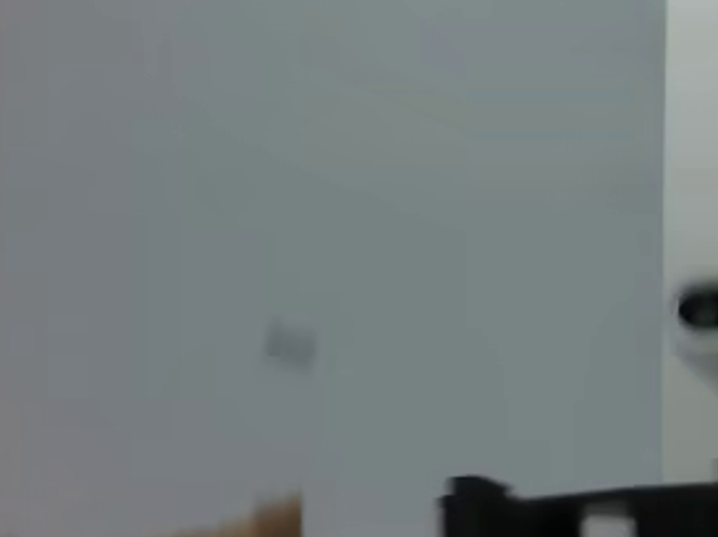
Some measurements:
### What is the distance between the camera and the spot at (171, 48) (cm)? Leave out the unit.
92.3

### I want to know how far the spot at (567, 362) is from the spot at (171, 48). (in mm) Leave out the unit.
290

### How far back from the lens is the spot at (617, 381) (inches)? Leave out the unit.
34.1

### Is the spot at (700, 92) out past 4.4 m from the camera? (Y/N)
N.

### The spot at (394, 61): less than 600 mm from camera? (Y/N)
N.

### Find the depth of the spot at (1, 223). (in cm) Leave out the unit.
94.2

